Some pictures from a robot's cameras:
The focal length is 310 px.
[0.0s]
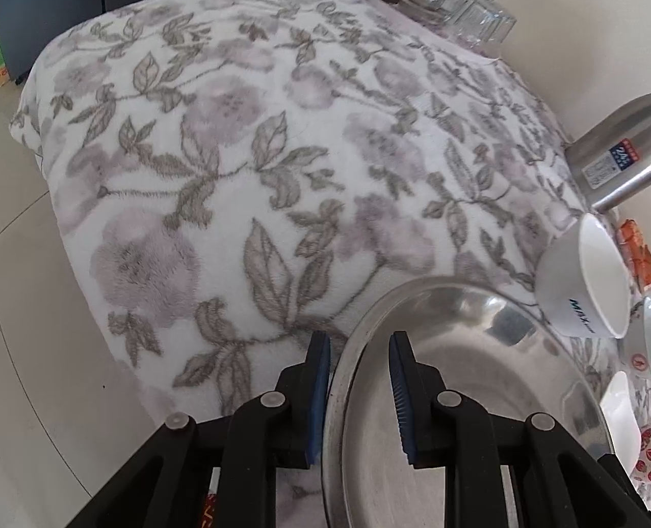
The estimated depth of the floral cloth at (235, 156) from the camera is one hundred ninety-five millimetres.
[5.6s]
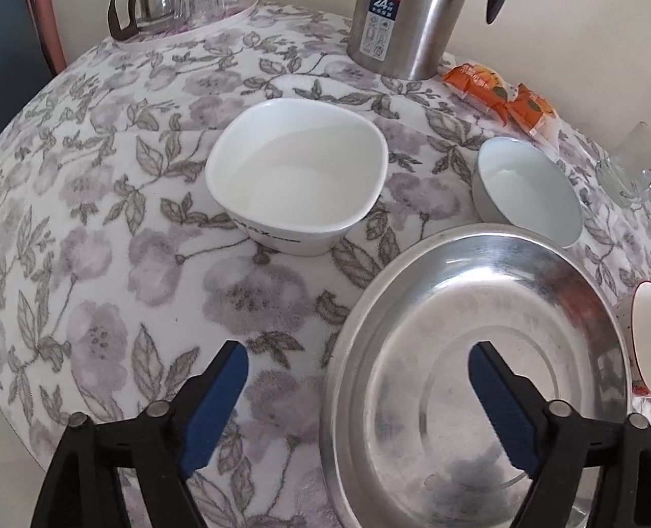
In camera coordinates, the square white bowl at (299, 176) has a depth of two hundred fifty-two millimetres.
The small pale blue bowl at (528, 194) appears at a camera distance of two hundred thirty-six millimetres.
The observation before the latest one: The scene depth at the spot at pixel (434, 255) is two hundred thirteen millimetres.
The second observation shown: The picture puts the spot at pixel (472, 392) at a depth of one hundred sixty-six millimetres.
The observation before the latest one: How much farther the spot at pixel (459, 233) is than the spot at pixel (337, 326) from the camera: fifty-two millimetres.
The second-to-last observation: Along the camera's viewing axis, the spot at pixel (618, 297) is two hundred five millimetres out.
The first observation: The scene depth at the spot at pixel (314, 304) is one hundred seventy-seven millimetres.
